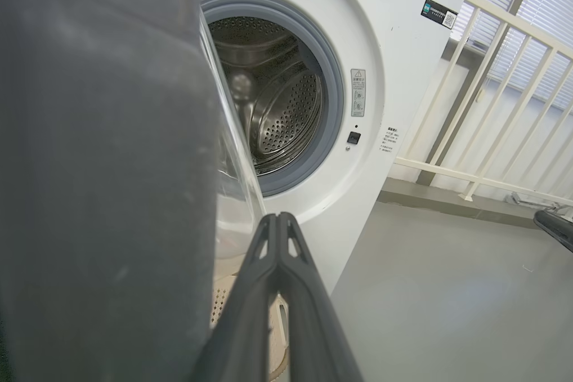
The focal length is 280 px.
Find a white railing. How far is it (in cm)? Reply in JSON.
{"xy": [549, 192], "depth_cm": 175.3}
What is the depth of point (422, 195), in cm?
152.0
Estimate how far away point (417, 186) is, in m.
1.590
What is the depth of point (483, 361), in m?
0.686
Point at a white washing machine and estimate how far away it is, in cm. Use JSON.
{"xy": [329, 41], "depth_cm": 42.8}
